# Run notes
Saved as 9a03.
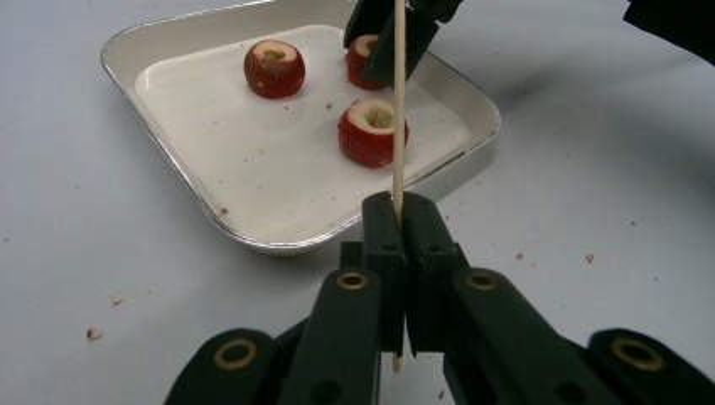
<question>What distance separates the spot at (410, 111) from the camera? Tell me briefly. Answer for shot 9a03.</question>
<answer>19.8 cm.</answer>
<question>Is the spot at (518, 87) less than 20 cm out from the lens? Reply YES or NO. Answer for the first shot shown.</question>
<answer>NO</answer>
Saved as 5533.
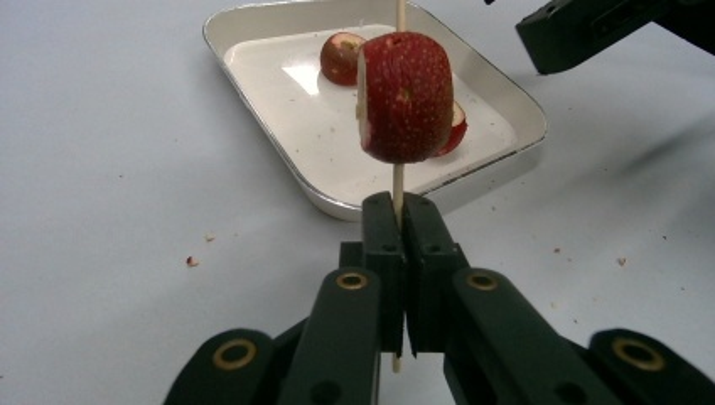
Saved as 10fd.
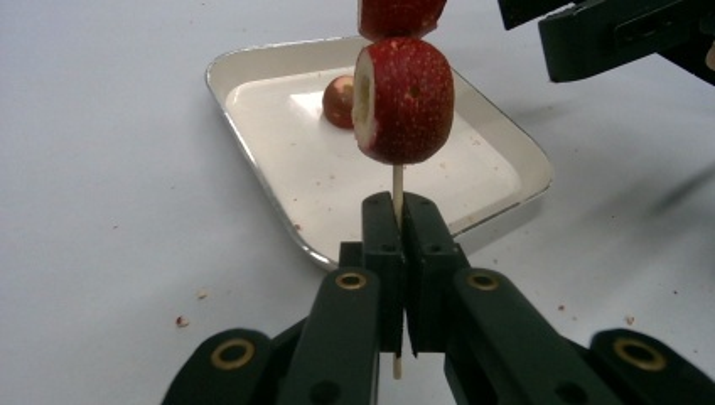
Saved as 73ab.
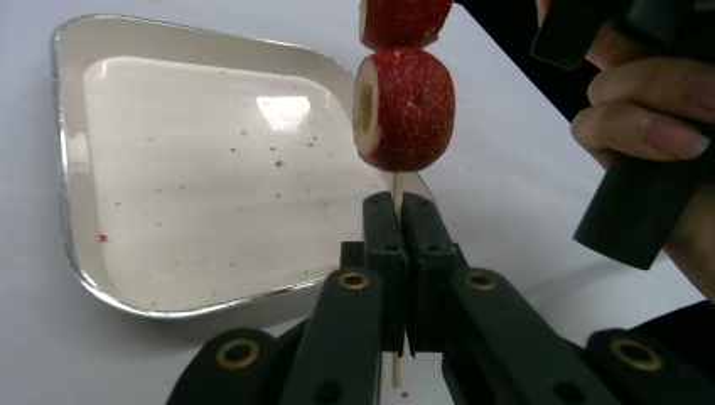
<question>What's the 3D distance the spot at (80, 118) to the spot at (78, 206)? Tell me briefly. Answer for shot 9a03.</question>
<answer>Approximately 5.0 cm.</answer>
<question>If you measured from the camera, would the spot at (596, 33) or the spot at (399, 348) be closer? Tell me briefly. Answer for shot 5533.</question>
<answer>I'd say the spot at (399, 348).</answer>
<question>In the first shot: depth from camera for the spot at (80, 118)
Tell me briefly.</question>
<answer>16.0 cm, roughly.</answer>
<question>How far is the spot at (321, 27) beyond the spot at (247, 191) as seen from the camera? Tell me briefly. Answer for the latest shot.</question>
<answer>The gap is 13.7 cm.</answer>
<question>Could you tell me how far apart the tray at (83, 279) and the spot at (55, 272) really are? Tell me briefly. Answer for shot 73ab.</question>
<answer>Roughly 2.5 cm in a straight line.</answer>
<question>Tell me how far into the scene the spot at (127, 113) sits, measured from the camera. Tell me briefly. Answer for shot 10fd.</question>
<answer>About 17.9 cm.</answer>
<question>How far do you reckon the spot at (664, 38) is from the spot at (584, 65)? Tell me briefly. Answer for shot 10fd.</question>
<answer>2.4 cm</answer>
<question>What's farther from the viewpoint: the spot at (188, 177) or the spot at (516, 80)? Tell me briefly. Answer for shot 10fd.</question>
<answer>The spot at (516, 80) is further.</answer>
